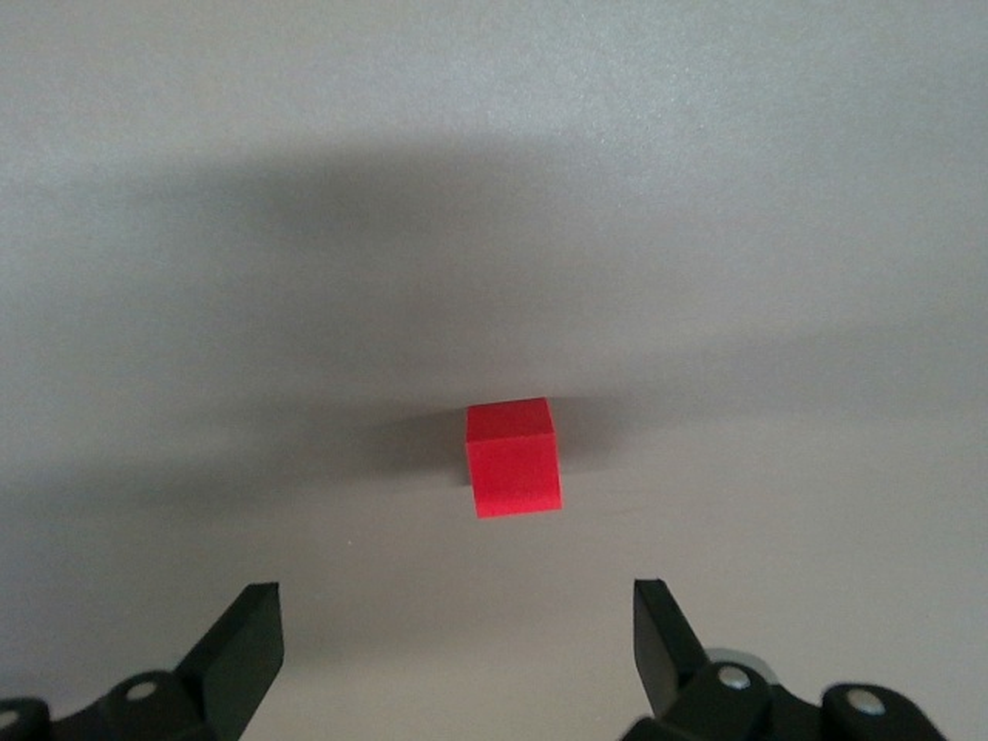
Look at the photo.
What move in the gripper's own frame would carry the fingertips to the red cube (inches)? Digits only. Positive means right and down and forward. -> [+0.7, -0.7, +2.9]
